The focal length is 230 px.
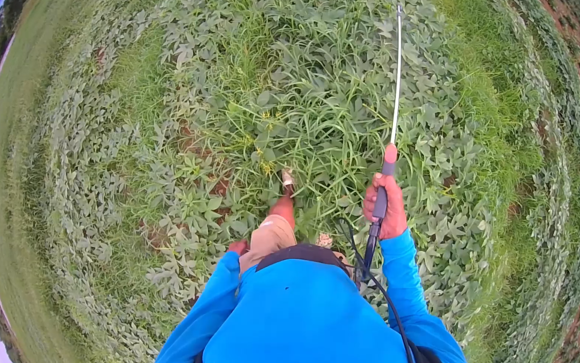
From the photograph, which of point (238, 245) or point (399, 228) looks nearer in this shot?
point (399, 228)

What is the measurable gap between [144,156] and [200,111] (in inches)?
20.36

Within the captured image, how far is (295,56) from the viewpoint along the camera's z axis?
3.400 feet

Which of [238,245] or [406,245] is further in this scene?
[238,245]

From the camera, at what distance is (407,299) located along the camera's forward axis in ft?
1.137

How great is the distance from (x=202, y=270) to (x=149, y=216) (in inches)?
18.70

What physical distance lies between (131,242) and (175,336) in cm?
137.3

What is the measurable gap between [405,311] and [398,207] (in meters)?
0.203

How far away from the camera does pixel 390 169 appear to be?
378mm

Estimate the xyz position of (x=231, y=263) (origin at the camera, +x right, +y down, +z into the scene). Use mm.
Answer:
(-172, 235, 621)

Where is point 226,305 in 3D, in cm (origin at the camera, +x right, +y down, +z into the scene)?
(-13.8, 26.3, 42.5)

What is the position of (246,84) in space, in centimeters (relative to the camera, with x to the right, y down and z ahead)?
(-22.5, -49.7, 108.5)

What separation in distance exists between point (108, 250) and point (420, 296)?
1.970 m

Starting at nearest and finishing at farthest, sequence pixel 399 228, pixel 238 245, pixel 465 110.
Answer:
pixel 399 228 → pixel 238 245 → pixel 465 110

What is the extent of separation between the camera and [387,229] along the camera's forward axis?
0.380 meters

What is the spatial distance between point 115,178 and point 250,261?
139.9 centimetres

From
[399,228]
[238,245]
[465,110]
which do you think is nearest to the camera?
[399,228]

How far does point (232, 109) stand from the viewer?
1.112m

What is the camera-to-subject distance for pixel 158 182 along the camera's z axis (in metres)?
1.200

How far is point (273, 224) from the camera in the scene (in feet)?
2.519

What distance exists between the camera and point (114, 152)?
132.7cm

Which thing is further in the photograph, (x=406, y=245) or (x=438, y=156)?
(x=438, y=156)

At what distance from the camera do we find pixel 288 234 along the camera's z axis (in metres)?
0.769
